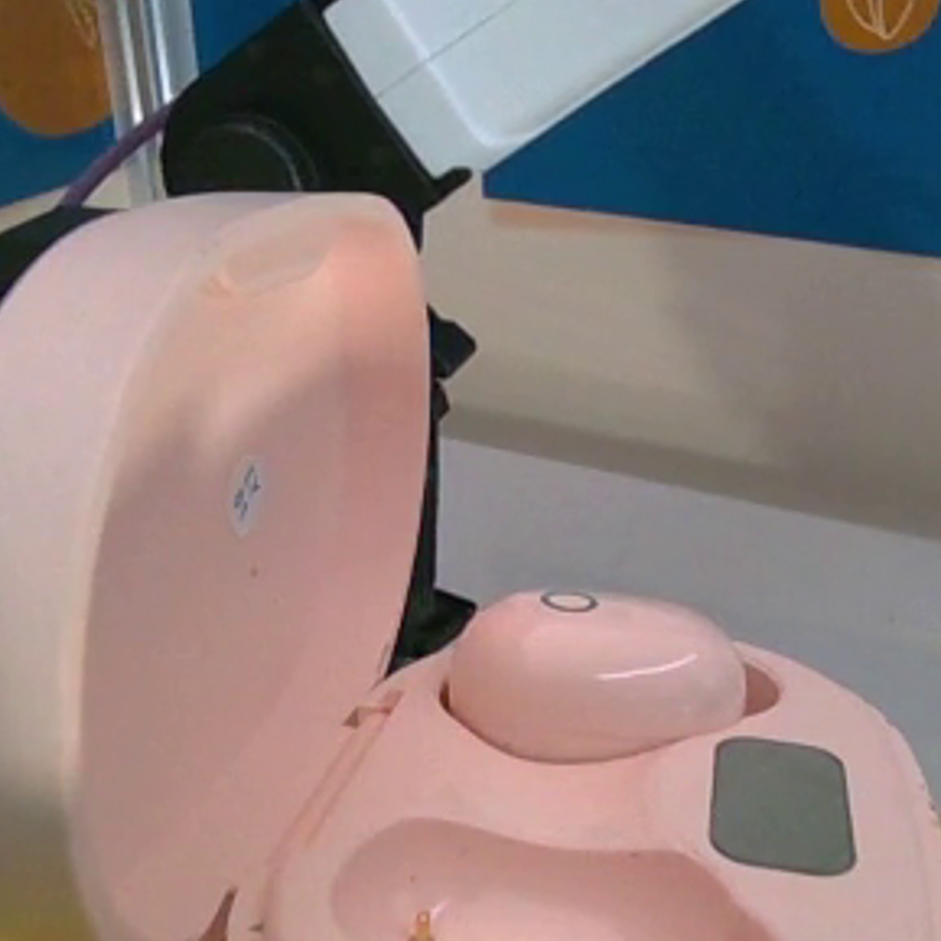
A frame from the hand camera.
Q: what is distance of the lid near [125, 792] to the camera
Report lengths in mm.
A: 66
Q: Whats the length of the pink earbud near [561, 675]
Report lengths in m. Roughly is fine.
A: 0.02
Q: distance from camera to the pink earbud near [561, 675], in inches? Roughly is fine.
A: 3
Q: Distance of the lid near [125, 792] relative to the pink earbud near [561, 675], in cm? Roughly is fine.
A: 3
